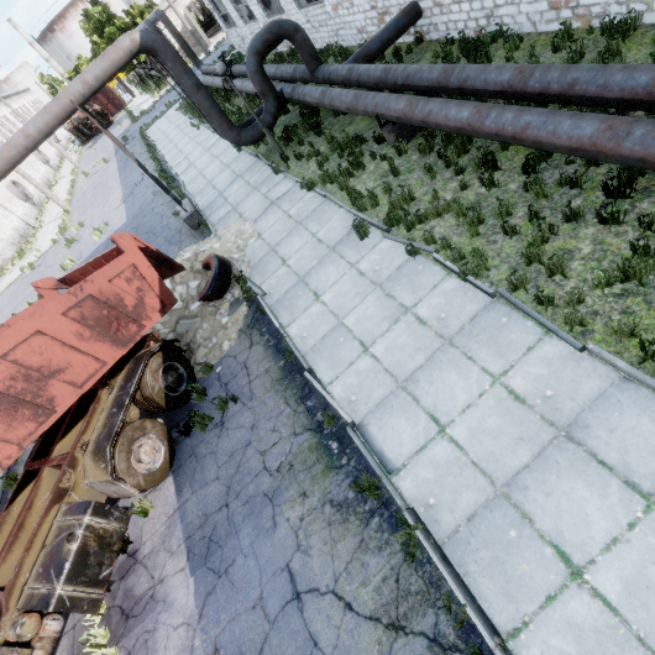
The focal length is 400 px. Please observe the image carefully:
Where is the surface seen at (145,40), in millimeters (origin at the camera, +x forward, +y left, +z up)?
(10868, 5201, 8216)

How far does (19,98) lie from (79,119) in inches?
1048

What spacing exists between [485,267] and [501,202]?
1.24m

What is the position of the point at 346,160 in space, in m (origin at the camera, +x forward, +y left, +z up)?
(10.40, -0.52, 4.51)

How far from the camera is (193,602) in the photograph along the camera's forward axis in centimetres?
609

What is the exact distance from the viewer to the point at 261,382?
795 cm

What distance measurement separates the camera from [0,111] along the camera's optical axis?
50132 mm

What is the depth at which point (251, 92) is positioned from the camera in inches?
681

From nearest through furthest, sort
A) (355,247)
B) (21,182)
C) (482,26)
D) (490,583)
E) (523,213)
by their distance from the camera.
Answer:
1. (490,583)
2. (523,213)
3. (355,247)
4. (482,26)
5. (21,182)

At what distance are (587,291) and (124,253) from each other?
26.7 ft

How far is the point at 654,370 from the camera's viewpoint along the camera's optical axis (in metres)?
4.45

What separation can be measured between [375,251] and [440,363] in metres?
3.20

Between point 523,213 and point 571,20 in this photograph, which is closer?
point 523,213

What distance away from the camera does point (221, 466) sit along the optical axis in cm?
728

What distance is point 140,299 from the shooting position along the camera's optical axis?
8.00 metres

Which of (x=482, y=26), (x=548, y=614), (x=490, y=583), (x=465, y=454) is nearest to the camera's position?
(x=548, y=614)

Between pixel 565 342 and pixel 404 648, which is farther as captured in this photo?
pixel 565 342

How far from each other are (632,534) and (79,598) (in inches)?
275

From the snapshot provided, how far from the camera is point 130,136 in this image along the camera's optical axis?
35.7m

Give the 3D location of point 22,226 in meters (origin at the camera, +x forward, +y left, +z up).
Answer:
(32.01, 25.05, 8.34)

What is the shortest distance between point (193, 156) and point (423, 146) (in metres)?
15.3

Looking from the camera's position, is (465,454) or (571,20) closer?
(465,454)

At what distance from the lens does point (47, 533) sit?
6397 millimetres
